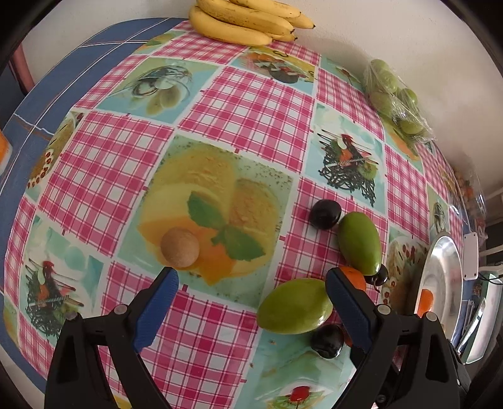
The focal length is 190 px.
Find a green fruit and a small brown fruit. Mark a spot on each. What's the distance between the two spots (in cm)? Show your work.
Green fruit: at (295, 310), depth ≈ 10.6 cm
Small brown fruit: at (179, 247), depth ≈ 11.3 cm
Gap across the image ≈ 8.0 cm
Depth gap = 11.3 − 10.6 = 0.7 cm
Distance = √(gap across the image² + depth gap²) = √(8.0² + 0.7²) = 8.0 cm
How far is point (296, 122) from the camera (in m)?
0.187
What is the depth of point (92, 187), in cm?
12.5
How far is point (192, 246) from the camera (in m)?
0.117
